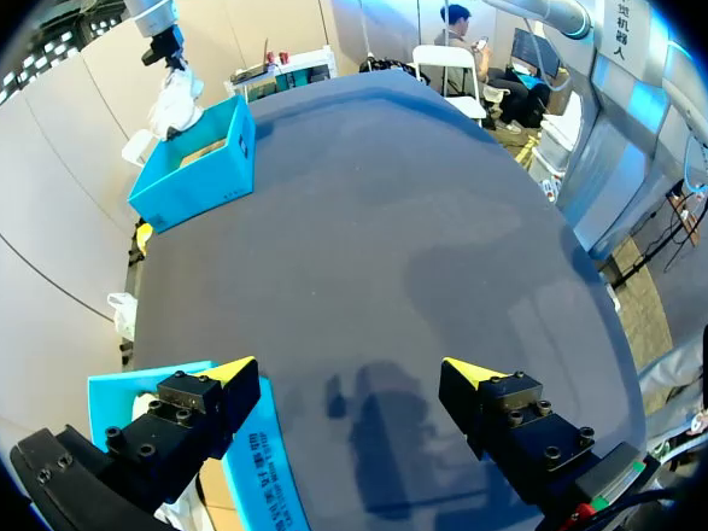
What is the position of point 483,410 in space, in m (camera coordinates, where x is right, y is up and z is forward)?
(0.044, -0.050, 0.069)

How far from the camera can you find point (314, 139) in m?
0.624

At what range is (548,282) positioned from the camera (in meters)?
0.352

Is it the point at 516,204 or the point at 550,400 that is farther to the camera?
the point at 516,204

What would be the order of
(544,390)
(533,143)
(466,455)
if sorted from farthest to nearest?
(533,143), (544,390), (466,455)

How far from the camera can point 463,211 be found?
1.460 feet

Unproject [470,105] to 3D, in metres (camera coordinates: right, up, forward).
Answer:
(0.780, 1.060, 1.320)

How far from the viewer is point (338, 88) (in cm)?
81.4

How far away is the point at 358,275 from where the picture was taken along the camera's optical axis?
405 millimetres

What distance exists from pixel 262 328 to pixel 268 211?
9.78 inches

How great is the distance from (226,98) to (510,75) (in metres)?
2.866

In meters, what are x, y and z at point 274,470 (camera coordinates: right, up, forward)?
(-0.097, -0.252, 0.227)

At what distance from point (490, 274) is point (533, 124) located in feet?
8.784

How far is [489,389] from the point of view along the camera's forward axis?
0.069 meters

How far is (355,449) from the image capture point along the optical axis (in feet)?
0.902

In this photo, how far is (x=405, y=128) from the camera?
1.991 feet

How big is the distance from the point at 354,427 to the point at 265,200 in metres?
0.467

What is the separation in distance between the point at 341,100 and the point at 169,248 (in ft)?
2.317

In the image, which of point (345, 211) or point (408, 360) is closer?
point (408, 360)

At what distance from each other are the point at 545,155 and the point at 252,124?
1.756 m

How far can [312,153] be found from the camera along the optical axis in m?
0.587

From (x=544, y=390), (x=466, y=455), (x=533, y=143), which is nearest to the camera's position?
(x=466, y=455)
